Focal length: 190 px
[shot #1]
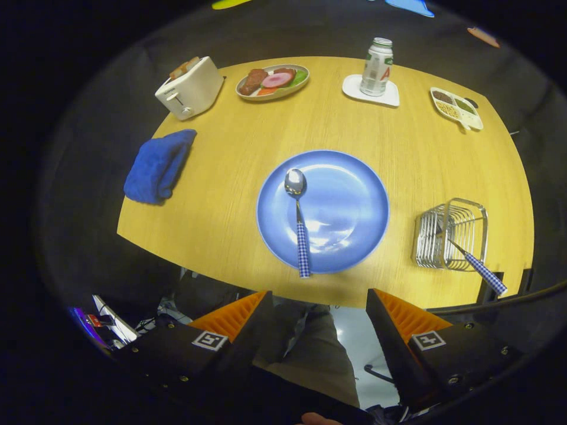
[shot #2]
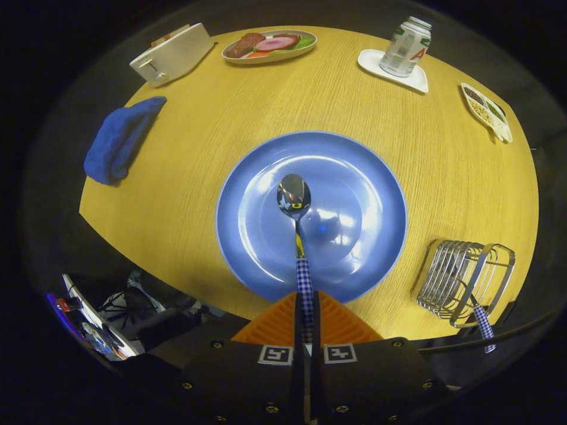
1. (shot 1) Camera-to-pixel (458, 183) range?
Pixel (458, 183) sits about 10.2 in away.
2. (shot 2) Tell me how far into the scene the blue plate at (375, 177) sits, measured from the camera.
Somewhere near 7.7 in.
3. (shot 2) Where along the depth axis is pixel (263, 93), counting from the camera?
Approximately 9.5 in.
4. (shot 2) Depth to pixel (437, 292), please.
5.8 in, roughly.
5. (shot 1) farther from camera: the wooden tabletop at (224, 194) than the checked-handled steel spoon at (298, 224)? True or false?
true
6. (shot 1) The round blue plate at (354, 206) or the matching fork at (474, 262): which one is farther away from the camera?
The round blue plate sits farther back.
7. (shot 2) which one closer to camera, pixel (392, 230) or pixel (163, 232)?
That would be pixel (392, 230).
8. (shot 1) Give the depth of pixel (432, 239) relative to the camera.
About 8.4 in from the camera.
